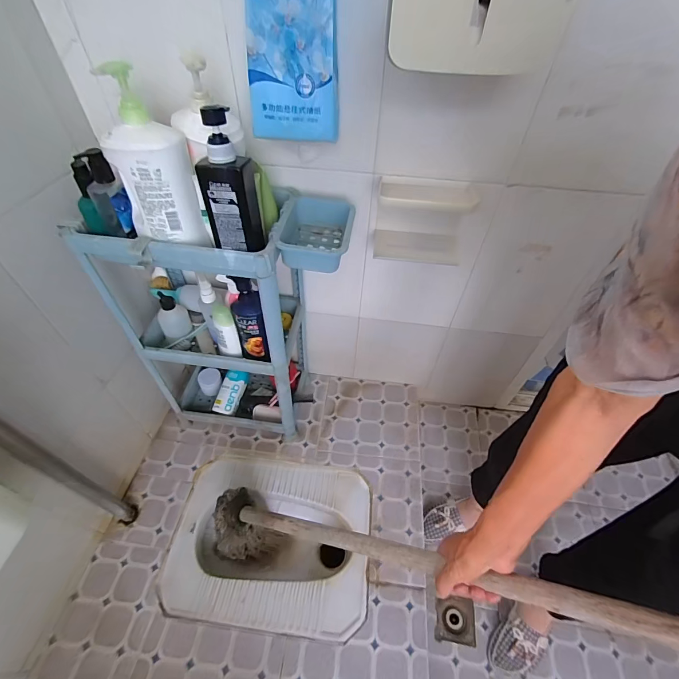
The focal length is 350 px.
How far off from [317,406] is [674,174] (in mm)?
1029

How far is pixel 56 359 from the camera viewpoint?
0.840m

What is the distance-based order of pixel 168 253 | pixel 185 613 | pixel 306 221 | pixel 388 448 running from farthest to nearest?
1. pixel 388 448
2. pixel 185 613
3. pixel 306 221
4. pixel 168 253

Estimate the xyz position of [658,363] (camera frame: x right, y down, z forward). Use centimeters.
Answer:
(22.4, 1.7, 24.4)

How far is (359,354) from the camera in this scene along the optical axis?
1.111 meters

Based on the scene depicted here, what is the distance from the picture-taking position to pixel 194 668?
2.371 feet

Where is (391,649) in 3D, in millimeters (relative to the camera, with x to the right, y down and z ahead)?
(111, 659, 740)

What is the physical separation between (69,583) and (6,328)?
0.595 m

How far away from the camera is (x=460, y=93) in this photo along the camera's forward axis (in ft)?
1.939

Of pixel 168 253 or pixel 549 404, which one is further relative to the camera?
pixel 168 253

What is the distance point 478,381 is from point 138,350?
97.9 centimetres

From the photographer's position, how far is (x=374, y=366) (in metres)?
1.154

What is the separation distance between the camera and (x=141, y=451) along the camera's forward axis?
1002mm

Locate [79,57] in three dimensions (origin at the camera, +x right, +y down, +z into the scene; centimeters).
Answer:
(-45.6, -49.5, 61.1)

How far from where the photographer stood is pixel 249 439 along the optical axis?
106.1 cm

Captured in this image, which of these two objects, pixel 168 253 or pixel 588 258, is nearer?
pixel 168 253

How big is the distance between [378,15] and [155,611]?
1262 millimetres

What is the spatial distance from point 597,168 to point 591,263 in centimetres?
20.7

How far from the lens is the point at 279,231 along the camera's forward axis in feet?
1.967

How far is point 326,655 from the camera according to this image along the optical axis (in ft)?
2.424

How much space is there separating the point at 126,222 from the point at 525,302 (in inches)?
35.35

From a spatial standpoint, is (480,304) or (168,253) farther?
(480,304)

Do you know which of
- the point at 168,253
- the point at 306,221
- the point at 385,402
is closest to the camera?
the point at 168,253
